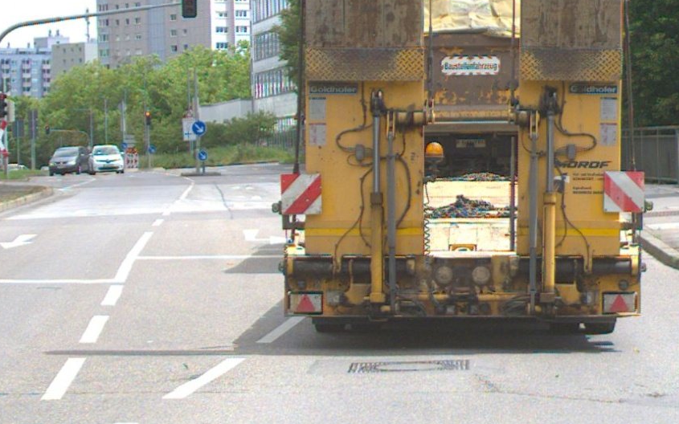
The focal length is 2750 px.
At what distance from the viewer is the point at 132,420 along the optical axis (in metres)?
14.7

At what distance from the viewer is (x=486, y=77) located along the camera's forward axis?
3000 cm

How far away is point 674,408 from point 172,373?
3.70 m

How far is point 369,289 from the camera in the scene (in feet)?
62.8

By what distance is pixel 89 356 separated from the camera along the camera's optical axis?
62.8 ft

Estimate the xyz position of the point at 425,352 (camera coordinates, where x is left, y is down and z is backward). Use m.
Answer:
(-0.60, 0.99, -19.37)

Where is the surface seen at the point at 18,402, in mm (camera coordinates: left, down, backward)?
(1818, 1074, -15734)

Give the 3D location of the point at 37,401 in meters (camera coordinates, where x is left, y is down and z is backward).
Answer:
(1.71, 1.07, -15.74)

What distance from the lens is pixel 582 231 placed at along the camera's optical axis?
61.8ft

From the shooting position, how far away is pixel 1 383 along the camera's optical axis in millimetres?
16775

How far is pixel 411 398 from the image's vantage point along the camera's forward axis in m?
16.0

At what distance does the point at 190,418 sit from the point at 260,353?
4.61m

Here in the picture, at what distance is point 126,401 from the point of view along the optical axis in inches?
622

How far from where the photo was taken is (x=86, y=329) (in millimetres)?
21822
